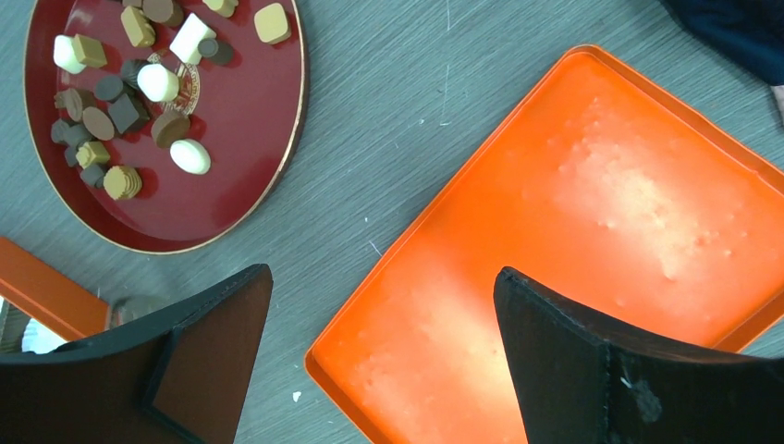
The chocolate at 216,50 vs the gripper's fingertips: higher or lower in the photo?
In the photo, the chocolate at 216,50 appears higher than the gripper's fingertips.

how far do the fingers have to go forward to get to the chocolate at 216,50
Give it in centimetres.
23.8 cm.

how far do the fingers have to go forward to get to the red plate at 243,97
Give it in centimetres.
22.2 cm.

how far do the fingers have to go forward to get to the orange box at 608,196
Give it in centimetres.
10.7 cm.

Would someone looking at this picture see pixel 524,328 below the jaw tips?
Yes.

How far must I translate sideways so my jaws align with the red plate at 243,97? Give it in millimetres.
Just about 119 mm to the left.

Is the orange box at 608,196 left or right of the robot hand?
Right!

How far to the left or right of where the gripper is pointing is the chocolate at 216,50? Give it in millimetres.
Roughly 136 mm to the left.

